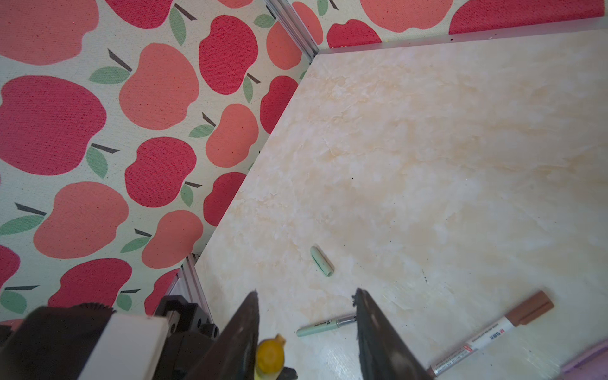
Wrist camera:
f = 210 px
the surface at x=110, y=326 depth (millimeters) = 83
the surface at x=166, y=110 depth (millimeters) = 523
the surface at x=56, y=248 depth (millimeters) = 483
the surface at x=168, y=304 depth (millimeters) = 161
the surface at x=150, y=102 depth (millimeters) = 499
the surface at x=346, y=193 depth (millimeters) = 401
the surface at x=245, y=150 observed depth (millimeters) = 681
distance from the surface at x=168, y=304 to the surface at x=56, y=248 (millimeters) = 567
